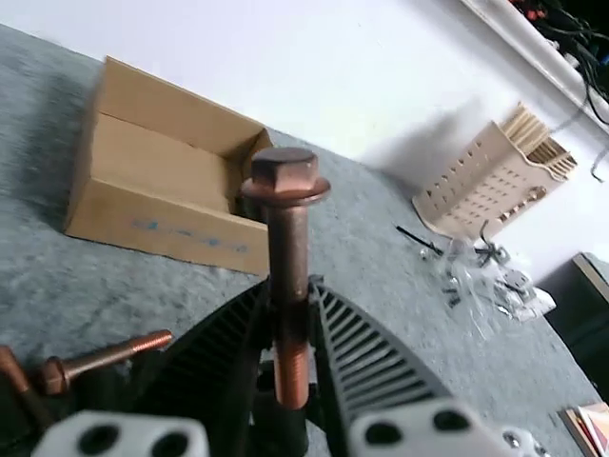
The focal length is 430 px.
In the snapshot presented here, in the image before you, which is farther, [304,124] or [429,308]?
[304,124]

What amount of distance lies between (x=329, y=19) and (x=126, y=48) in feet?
0.700

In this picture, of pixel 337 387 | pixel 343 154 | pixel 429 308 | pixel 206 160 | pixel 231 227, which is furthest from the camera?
pixel 343 154

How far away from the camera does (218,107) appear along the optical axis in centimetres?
39.0

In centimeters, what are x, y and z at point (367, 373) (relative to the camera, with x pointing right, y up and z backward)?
(1.3, -2.9, -8.6)

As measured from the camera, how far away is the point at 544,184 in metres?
0.680

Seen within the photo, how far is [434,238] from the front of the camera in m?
0.629

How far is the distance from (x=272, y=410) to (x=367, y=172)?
0.522 metres

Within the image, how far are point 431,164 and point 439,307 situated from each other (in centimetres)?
30.1

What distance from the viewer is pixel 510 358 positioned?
1.665 feet

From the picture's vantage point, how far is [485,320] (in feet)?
1.756

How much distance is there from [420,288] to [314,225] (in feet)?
0.482

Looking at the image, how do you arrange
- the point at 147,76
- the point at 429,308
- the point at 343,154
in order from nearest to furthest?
1. the point at 147,76
2. the point at 429,308
3. the point at 343,154

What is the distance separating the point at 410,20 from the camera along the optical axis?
0.505 metres

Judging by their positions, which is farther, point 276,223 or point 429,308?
point 429,308

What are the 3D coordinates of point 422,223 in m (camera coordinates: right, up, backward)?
(0.177, 0.009, -0.646)

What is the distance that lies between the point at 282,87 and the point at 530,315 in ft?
1.580

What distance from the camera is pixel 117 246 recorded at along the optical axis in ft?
0.933

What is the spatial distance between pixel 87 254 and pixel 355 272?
251 mm

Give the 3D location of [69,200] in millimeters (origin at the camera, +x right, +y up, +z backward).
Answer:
(-152, 18, -279)

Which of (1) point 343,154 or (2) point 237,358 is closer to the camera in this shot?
(2) point 237,358

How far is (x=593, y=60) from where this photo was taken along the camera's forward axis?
28.51 inches

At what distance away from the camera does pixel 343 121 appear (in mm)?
577
